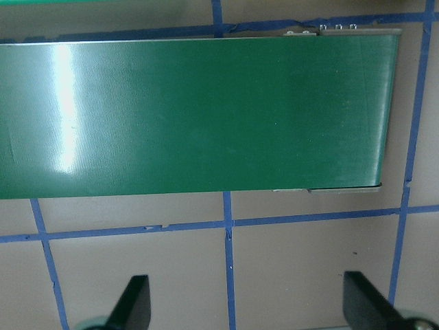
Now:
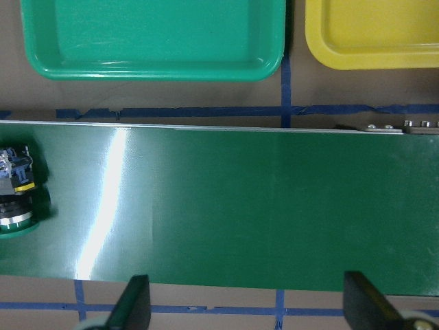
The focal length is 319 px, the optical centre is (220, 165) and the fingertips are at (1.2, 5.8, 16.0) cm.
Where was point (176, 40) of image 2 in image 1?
out of view
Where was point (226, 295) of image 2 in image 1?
[179, 213]
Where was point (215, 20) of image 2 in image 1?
out of view
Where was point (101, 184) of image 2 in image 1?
[56, 103]
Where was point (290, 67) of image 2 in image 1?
out of view
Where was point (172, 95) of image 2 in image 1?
[106, 19]
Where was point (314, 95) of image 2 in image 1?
[244, 11]
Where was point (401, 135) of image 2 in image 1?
[314, 37]
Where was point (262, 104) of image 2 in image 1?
[195, 23]
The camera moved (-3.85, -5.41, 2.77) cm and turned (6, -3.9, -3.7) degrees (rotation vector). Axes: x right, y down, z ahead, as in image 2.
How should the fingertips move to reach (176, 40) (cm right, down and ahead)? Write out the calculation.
Same point in image 1: out of view, so can't triangulate
Depth by eye ≈ 32.5 cm
Right of the camera = (x - centre x) * depth / focal length = (176 - 220) * 32.5 / 319 = -4.5 cm
Down from the camera = (y - centre y) * depth / focal length = (40 - 165) * 32.5 / 319 = -12.7 cm
Offset = (right, down, depth) - fingertips = (-4.5, -12.7, 32.5) - (1.2, 5.8, 16.0) = (-5.7, -18.5, 16.5) cm
Between the fingers? no
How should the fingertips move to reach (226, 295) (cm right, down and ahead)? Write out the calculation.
Same point in image 1: (179, 213)
Lens distortion: small
Corrected for the turn = (179, 213) rotated by (-6, 3.9, 3.7) degrees = (196, 245)
Disparity in y = 245 - 295 = -50 px
Pixels from centre = 245 - 165 = 80 px
Depth = (focal length * move down - pixels from centre * move ahead) / disparity = (319 * (-5.41) - 80 * 2.77) / (-50) = (-1725.79 - 221.6) / (-50) = -1947.39 / (-50) = 38.9 cm
Right of the camera = (x - centre x) * depth / focal length = (226 - 220) * 38.9 / 319 = 0.7 cm
Down from the camera = (y - centre y) * depth / focal length = (295 - 165) * 38.9 / 319 = 15.9 cm
Offset = (right, down, depth) - fingertips = (0.7, 15.9, 38.9) - (1.2, 5.8, 16.0) = (-0.5, 10.1, 22.9) cm
Between the fingers? no
